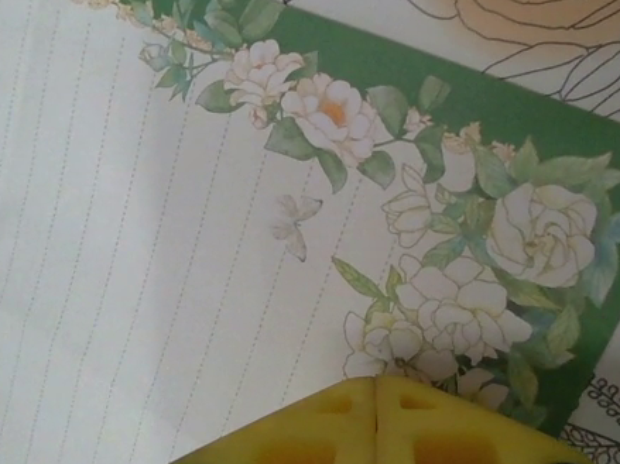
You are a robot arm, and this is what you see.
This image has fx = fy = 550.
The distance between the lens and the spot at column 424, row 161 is 87 mm.
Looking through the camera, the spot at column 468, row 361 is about 89 mm away.
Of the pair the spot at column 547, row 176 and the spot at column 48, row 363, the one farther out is the spot at column 48, row 363.
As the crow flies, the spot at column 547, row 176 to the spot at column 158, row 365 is 85 mm.
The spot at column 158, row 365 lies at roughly 119 mm from the camera.
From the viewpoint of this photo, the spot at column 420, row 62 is 84 mm away.
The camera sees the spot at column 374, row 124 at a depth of 90 mm.
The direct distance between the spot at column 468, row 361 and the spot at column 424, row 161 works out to 33 mm.
